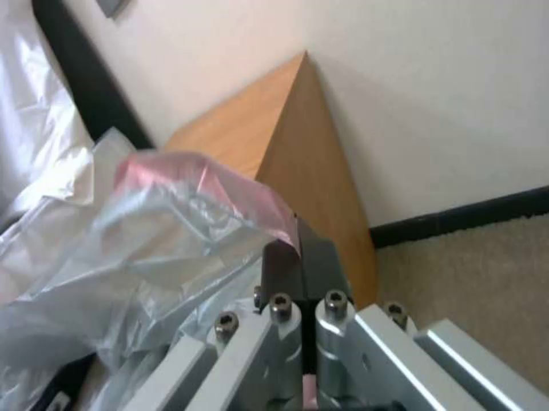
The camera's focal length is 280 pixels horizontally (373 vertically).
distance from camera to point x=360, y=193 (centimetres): 69.3
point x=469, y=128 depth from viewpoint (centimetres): 54.5
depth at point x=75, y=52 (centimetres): 63.1
